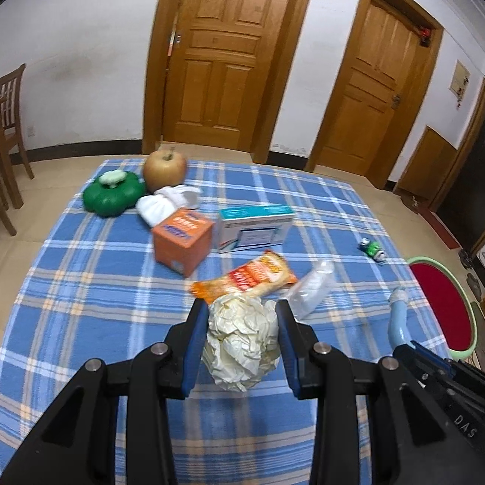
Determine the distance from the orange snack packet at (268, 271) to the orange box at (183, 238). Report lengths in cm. distance from the orange snack packet at (268, 271) to the orange box at (183, 238) is roughly 8.9 cm
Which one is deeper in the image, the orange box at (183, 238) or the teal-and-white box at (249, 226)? From the camera's viewpoint, the farther of the teal-and-white box at (249, 226) and the orange box at (183, 238) is the teal-and-white box.
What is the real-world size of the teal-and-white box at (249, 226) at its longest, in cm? Tip to tip, the teal-and-white box at (249, 226) measures about 9.1 cm.
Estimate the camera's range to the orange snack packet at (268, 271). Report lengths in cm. The camera sees the orange snack packet at (268, 271) at a depth of 22.7 cm.
